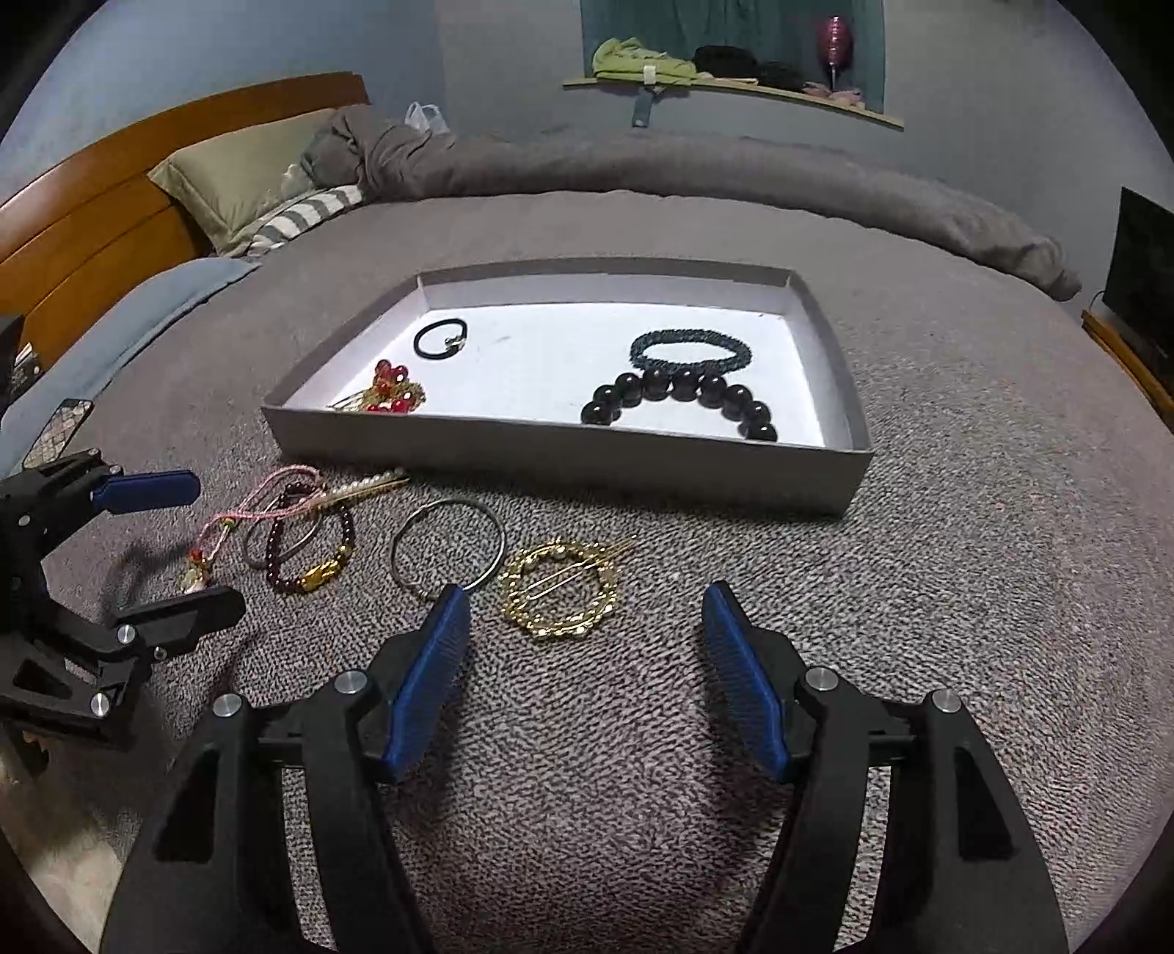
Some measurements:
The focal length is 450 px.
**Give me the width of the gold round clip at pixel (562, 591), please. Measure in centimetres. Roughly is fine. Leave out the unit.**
4

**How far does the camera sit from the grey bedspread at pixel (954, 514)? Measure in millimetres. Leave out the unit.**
148

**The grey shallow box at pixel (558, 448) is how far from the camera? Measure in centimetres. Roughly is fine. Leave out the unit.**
16

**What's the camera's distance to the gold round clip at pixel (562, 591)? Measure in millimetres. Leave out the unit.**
146

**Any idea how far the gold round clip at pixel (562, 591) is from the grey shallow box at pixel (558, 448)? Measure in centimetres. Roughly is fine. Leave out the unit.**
5

